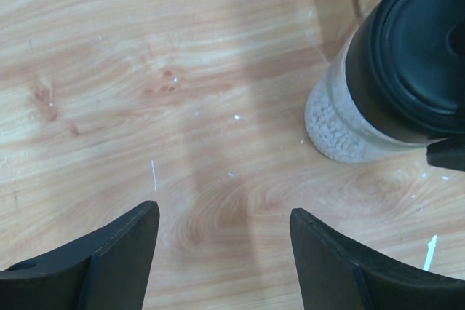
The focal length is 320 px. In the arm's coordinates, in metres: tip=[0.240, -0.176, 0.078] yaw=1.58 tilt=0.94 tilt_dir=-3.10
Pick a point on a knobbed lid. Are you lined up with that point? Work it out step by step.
Knobbed lid: at (431, 94)
Spot straight below the gripper: (228, 208)
Offset right in the image: about 0.072 m
Offset up in the image: about 0.043 m
Image right, in the arm's axes = (cos(yaw), sin(yaw)) = (cos(1.58), sin(1.58)) = (-0.009, 1.000)
Image up, in the arm's axes = (-sin(yaw), cos(yaw)) = (-1.000, -0.009)
Move = offset right * image right + offset up * image up = 0.072 * (-0.009, 1.000) + 0.043 * (-1.000, -0.009) = (-0.044, 0.072) m
New position = tip + move = (0.240, -0.176) + (-0.044, 0.072) = (0.196, -0.104) m
Distance to move = sqrt((-0.044)^2 + 0.072^2) = 0.084 m
Lined up (within 0.02 m)? 0.084 >= 0.02, so no
